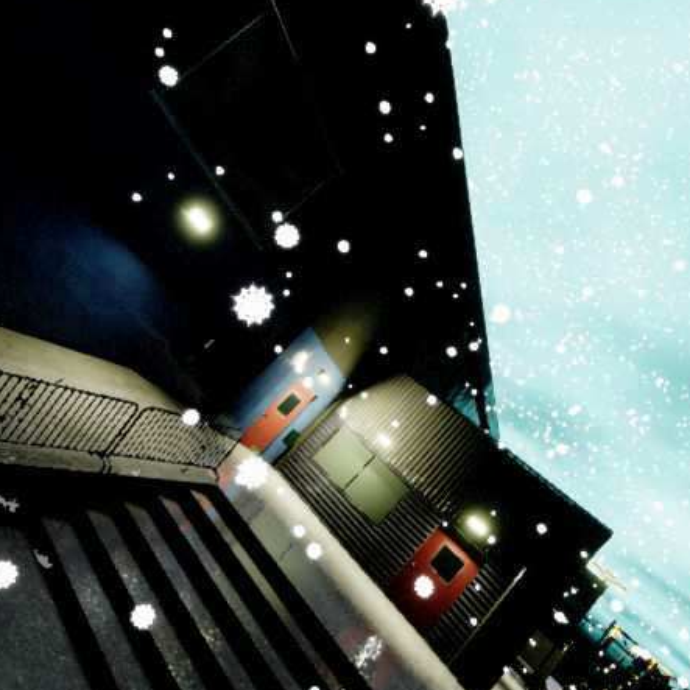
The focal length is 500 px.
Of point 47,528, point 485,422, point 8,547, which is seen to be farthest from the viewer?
point 485,422

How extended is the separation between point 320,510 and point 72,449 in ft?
31.2

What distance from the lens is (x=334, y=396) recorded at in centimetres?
1616

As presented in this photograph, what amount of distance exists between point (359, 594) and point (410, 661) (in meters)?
1.65

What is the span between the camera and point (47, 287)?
27.9 ft

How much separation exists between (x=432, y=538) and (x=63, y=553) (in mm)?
9816

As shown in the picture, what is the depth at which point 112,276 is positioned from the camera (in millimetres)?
9169

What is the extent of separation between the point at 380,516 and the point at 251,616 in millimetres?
7845

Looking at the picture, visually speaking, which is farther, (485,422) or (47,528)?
(485,422)

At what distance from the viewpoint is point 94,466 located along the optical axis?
6781mm

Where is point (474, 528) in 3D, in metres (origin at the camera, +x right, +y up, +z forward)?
(3.47, -4.86, 13.24)

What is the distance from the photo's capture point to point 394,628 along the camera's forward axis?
430 inches

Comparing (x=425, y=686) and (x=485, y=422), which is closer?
(x=425, y=686)

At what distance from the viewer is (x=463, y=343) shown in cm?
2080

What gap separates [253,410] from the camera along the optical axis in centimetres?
1370

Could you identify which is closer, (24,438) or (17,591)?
(17,591)

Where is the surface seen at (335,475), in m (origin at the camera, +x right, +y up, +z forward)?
(-0.23, -3.98, 15.34)

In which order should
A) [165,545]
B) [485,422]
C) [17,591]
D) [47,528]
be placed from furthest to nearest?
[485,422], [165,545], [47,528], [17,591]

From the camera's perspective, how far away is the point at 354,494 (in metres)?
14.9

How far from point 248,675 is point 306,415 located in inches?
378

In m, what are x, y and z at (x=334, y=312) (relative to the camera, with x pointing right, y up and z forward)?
(-0.25, 0.88, 13.32)

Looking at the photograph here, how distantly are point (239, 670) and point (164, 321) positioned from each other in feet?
21.8

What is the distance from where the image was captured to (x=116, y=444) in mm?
6919
